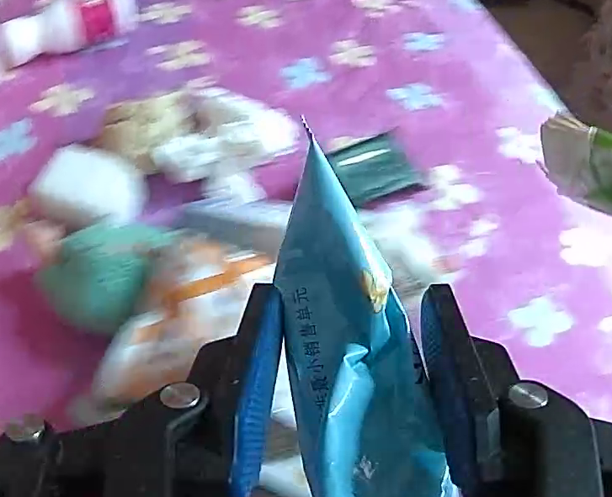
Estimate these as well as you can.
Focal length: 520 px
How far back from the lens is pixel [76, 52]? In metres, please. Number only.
0.387
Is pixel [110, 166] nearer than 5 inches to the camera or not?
no
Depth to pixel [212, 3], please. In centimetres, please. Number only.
45.1
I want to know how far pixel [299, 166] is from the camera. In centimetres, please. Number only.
35.3
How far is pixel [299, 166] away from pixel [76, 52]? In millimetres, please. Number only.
223
